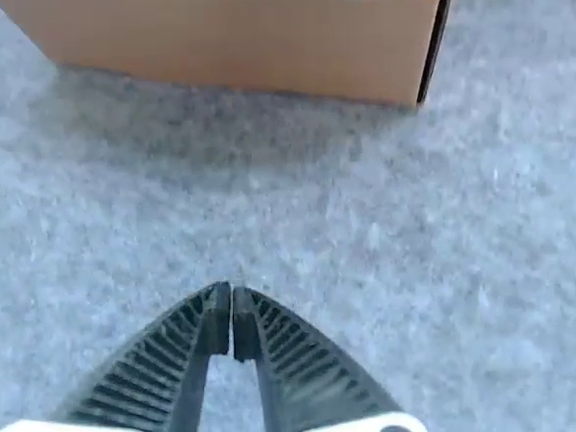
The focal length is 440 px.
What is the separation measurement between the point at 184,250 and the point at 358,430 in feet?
0.40

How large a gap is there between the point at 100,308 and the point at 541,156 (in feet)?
0.60

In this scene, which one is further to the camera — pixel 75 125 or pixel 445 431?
pixel 75 125

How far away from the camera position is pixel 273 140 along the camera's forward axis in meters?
0.20

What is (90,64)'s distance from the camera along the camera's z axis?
0.21m

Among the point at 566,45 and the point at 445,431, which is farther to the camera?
the point at 566,45

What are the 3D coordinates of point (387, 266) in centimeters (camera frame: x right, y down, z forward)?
(3.7, 1.9, 16.5)

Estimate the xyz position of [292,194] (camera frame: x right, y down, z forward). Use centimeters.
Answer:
(0.2, -0.9, 18.3)

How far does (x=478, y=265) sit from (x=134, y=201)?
0.14m

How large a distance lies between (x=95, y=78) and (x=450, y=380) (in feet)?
0.70

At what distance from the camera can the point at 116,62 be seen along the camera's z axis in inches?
8.07

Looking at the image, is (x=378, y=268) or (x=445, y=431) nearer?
(x=445, y=431)

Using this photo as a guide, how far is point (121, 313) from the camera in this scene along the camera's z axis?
0.574ft

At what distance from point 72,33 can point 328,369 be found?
0.589ft

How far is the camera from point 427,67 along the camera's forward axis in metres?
0.17

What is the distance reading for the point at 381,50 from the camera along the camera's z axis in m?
0.16

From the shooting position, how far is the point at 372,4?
0.14 meters

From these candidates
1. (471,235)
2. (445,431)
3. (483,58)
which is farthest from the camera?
(483,58)

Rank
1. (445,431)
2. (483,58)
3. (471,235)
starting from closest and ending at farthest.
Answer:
(445,431)
(471,235)
(483,58)

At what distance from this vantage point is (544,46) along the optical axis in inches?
7.53

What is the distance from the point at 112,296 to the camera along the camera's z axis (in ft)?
0.59

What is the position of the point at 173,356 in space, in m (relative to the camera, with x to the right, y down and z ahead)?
(-0.025, 0.030, 0.096)

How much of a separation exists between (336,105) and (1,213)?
15.9 cm
